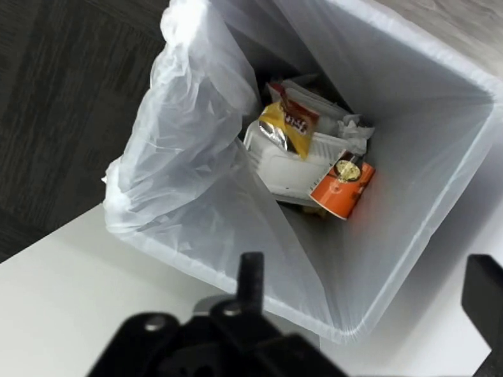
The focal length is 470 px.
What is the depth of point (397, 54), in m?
0.547
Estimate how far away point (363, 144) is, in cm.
96.3
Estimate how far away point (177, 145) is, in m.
0.574
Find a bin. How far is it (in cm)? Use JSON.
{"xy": [194, 211], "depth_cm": 61.8}
